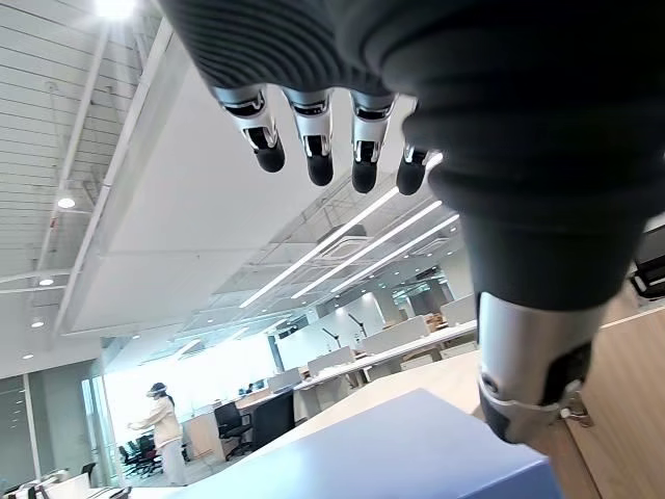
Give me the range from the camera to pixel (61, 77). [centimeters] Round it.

Approximately 197 cm.

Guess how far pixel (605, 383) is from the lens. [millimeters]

It's 554 mm away.

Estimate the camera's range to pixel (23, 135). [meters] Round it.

I'd estimate 2.21 m.

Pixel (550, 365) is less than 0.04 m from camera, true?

No.

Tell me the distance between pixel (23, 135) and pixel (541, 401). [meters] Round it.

Around 3.22 m, point to point.

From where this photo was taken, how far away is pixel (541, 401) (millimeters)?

Maybe 76 mm.

